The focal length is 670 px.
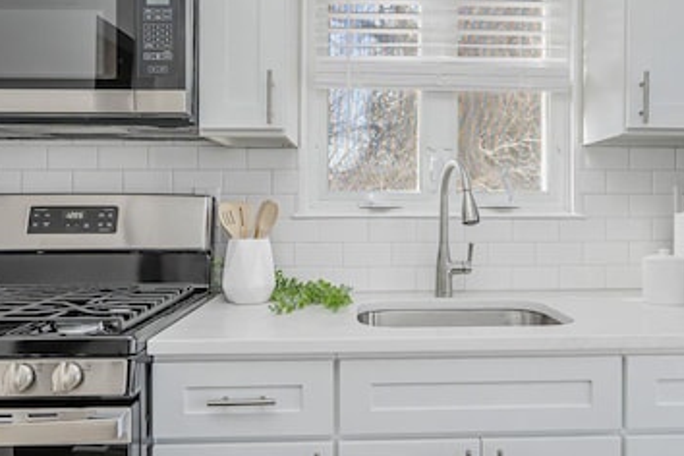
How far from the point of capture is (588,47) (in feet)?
6.97

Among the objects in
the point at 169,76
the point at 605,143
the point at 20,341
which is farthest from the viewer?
the point at 605,143

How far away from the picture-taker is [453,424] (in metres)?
1.49

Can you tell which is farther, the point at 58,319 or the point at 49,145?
the point at 49,145

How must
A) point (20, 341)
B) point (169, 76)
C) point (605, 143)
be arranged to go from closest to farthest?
point (20, 341) < point (169, 76) < point (605, 143)

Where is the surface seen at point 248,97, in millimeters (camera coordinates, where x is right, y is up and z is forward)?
(-251, 355, 1868)

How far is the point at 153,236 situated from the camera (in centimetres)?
212

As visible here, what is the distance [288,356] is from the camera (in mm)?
1496

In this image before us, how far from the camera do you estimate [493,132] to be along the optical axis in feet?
7.53

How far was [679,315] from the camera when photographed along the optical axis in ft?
5.64

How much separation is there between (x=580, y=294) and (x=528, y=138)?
1.85 feet

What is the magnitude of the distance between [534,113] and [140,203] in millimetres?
1336

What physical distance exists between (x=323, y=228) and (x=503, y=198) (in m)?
0.62

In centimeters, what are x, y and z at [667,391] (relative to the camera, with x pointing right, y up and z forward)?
(75, -37, 149)

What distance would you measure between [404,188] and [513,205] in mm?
373

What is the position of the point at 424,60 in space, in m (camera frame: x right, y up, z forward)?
(0.27, 0.55, 2.23)

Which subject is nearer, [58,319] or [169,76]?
[58,319]

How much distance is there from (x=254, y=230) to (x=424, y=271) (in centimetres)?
58

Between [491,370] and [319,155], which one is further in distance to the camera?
[319,155]

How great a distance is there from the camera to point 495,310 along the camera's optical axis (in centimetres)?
206

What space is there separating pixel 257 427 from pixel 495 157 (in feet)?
4.17

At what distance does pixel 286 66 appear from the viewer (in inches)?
73.6

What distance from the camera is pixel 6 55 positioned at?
1.82 m
